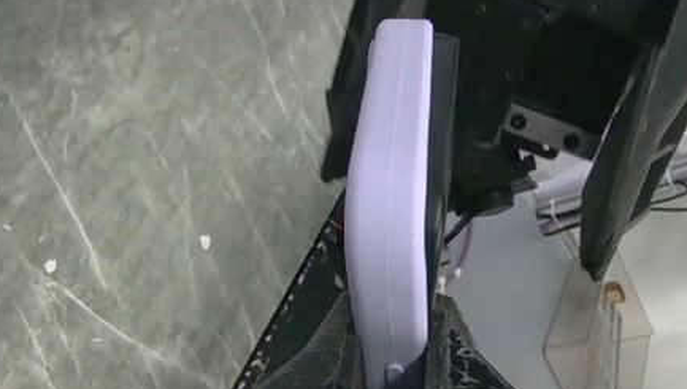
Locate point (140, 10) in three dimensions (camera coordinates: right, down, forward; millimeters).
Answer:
(-136, -125, 495)

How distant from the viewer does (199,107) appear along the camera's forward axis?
50.6 cm

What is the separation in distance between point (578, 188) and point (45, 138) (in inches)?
26.63

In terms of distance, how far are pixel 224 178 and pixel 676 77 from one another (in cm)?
37.2

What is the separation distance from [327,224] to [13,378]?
0.878 ft

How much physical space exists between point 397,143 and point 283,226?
1.413 ft

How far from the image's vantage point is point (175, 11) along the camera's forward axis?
51.9 cm

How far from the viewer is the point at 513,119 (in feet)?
0.758

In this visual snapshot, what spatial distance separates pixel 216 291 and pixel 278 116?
168 millimetres

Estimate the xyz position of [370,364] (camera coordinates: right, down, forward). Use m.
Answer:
(0.004, 0.025, 0.099)

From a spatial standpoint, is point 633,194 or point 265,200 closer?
point 633,194

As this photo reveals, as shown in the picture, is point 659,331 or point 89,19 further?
point 659,331

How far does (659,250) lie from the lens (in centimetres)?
109.9

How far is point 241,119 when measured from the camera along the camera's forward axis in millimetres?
536

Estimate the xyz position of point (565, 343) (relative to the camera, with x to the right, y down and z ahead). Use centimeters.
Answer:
(28.5, 19.1, 84.2)

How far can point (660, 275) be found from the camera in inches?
44.59

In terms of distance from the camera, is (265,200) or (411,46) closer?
(411,46)

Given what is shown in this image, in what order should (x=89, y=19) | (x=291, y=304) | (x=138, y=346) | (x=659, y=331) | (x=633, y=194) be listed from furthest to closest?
1. (x=659, y=331)
2. (x=291, y=304)
3. (x=89, y=19)
4. (x=138, y=346)
5. (x=633, y=194)

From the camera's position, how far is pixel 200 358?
17.24 inches

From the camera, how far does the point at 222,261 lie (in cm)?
47.7

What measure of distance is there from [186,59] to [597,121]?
1.165ft

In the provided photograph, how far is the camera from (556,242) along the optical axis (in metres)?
0.950

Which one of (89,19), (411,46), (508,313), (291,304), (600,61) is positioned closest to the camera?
(411,46)
